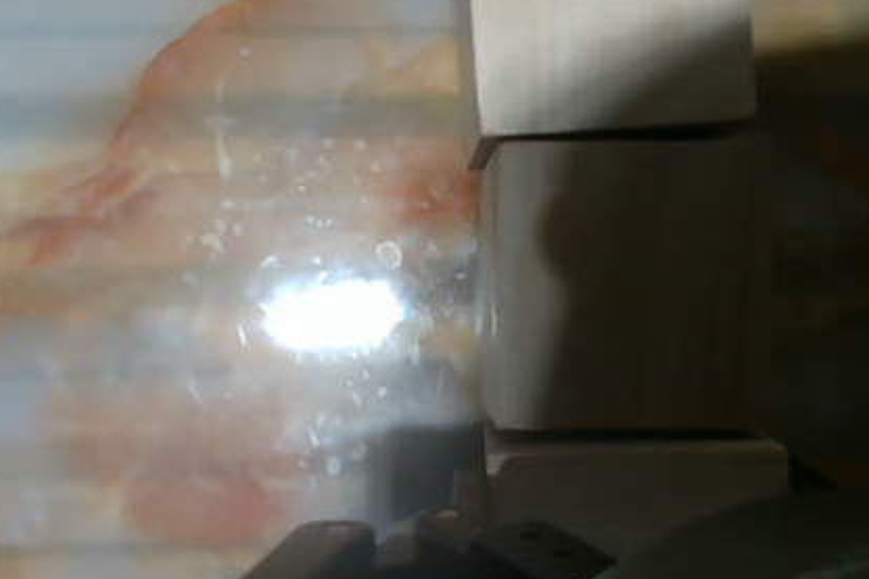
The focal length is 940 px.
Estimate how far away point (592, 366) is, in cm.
19.6
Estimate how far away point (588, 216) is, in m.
0.20
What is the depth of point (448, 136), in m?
0.25
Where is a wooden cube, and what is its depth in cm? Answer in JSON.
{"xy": [627, 243], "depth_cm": 19.7}
